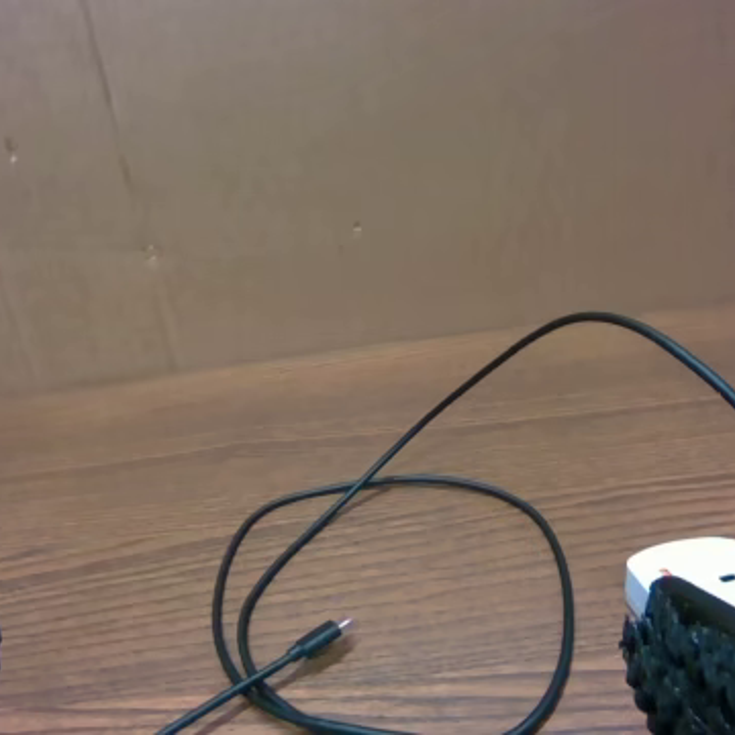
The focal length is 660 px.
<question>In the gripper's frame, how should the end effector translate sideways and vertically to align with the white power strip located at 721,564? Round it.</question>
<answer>7 inches right, then 5 inches down</answer>
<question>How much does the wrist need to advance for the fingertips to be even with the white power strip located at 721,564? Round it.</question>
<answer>6 inches</answer>
